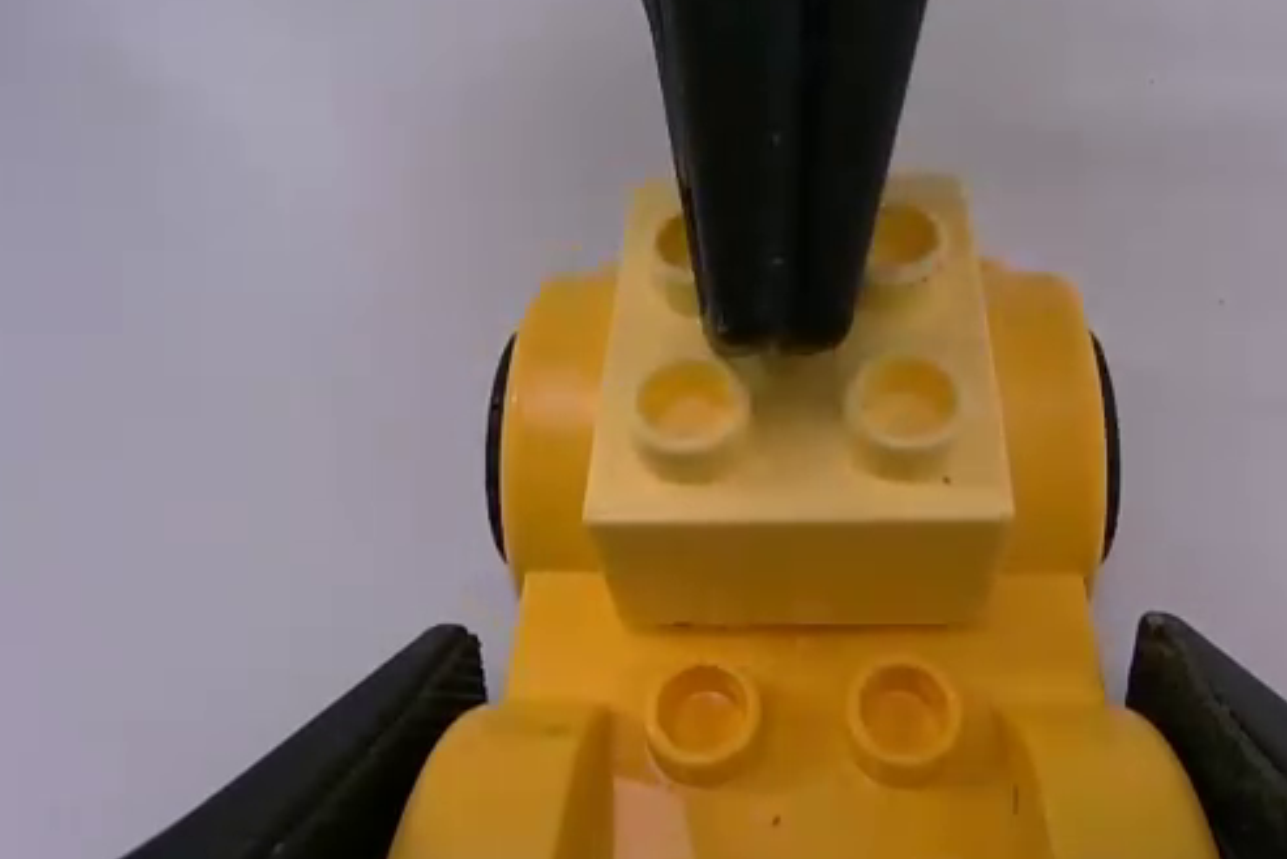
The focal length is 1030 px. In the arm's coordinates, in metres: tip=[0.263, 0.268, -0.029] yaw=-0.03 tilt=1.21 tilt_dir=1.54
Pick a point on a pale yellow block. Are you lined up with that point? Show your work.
Pale yellow block: at (797, 562)
Spot straight below the gripper: (801, 680)
Gap right in the picture ~ 0.000 m
Gap up in the picture ~ -0.001 m
Picture right, in the arm's axes = (cos(yaw), sin(yaw)) = (cos(-0.03), sin(-0.03)) = (1.000, -0.030)
Picture up, in the arm's axes = (-sin(yaw), cos(yaw)) = (0.030, 1.000)
Move = gap right * picture right + gap up * picture up = 0.000 * (1.000, -0.030) + (-0.001) * (0.030, 1.000) = (0.000, -0.001) m
Target = tip + move = (0.263, 0.268) + (0.000, -0.001) = (0.263, 0.267) m
Distance to move = sqrt(0.000**2 + (-0.001)**2) = 0.001 m
Lined up (within 0.02 m)? 0.001 < 0.02, so yes
